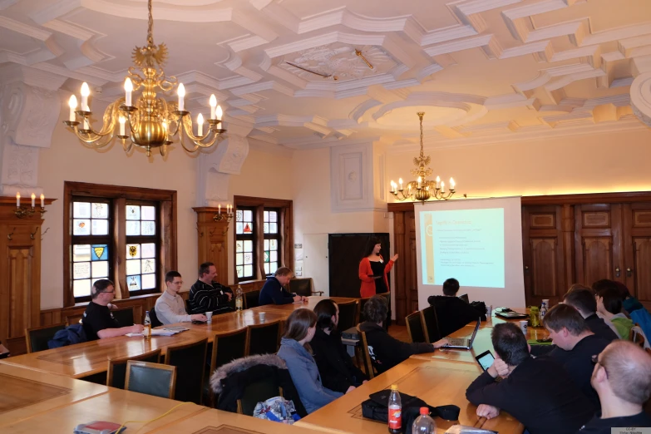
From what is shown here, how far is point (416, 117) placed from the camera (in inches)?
299

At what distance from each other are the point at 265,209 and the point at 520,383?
24.4 feet

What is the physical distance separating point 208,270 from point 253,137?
3.25m

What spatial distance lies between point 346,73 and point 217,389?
13.0 ft

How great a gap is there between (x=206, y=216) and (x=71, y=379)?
4747mm

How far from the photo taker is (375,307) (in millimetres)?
4031

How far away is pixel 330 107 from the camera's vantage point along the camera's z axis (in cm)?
695

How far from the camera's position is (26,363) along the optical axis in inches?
143

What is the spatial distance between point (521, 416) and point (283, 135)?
22.9 ft

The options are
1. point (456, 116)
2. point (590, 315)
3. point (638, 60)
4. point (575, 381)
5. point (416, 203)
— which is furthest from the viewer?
point (416, 203)

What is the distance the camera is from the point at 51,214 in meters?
5.95

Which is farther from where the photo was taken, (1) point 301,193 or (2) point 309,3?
(1) point 301,193

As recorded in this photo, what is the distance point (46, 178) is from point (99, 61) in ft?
5.82

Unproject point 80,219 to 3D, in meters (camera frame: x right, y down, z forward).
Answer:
(-3.15, 0.04, 6.52)

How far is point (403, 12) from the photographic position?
410 cm

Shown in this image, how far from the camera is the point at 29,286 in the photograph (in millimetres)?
5527

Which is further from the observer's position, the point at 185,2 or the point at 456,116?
the point at 456,116

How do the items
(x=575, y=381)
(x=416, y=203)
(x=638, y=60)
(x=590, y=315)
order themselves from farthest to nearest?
(x=416, y=203) → (x=638, y=60) → (x=590, y=315) → (x=575, y=381)

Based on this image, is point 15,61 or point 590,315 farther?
point 15,61

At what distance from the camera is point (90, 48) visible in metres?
4.69

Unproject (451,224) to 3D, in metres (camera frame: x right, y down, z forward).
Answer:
(2.13, 0.13, 8.52)

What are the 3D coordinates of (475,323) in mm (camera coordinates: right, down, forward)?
(1638, 1160, 5547)

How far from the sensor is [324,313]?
383cm
